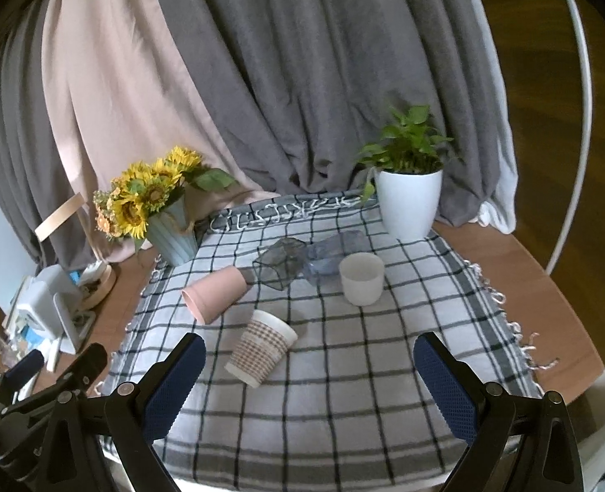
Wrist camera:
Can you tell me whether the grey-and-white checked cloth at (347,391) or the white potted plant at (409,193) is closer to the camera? Going with the grey-and-white checked cloth.
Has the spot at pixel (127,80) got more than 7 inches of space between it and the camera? Yes
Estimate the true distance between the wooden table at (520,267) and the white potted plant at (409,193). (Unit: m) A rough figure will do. About 0.29 metres apart.
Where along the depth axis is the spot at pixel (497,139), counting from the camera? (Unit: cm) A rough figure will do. 41 centimetres.
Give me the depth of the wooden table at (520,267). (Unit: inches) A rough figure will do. Looks like 15 inches.
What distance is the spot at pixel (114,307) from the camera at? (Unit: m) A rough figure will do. It's roughly 0.51 metres from the lens.
